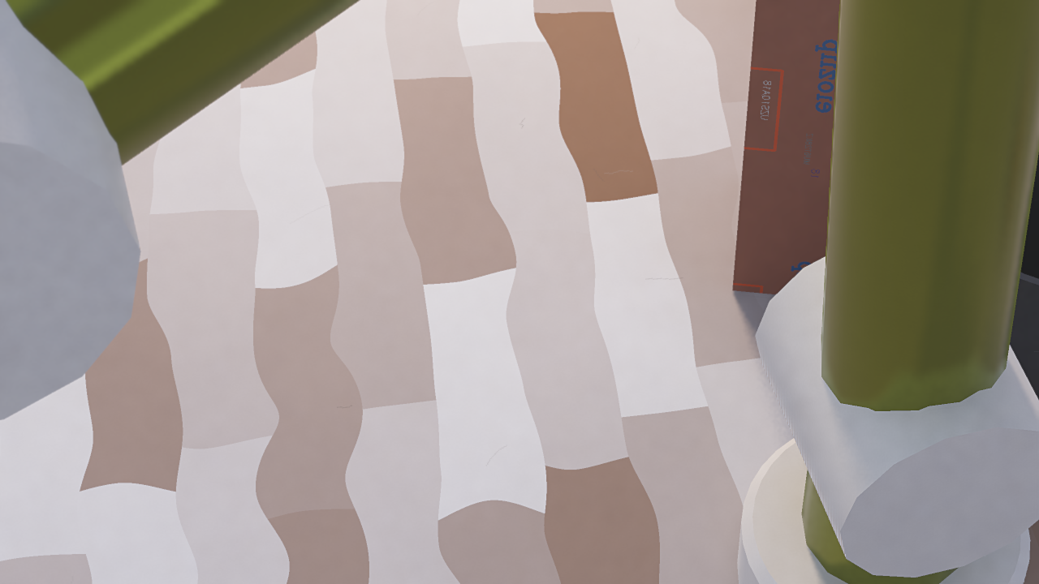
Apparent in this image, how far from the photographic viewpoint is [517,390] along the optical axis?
0.98 m

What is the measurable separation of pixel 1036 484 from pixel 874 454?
6.5 cm

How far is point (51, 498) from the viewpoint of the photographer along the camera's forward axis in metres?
0.95

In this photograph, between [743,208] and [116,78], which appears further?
[743,208]

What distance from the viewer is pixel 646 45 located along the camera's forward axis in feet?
3.66

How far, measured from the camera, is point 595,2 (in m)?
1.14

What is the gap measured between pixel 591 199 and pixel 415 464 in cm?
16.0

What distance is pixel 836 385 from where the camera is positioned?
0.81 m

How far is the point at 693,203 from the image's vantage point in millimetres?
1052

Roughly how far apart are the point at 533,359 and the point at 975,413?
0.25m

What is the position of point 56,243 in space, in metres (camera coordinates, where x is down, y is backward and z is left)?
(-0.009, -0.439, 0.084)

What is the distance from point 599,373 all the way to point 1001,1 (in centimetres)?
36.8

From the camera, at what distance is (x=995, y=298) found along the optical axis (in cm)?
76.0

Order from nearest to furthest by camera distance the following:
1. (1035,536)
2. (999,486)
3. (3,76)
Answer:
(3,76) → (999,486) → (1035,536)

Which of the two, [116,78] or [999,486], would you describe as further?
[999,486]

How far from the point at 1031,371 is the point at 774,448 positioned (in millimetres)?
105

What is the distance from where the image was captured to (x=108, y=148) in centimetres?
45.2

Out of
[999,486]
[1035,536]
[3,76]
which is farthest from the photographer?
[1035,536]

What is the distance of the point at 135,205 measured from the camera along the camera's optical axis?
1.05 meters

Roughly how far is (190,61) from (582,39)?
668 mm

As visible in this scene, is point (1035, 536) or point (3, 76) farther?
point (1035, 536)

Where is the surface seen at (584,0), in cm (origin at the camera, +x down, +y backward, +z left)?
(-13.8, -113.7, -3.0)

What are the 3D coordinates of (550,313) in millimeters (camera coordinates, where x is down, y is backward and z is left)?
(9, -1012, -13)
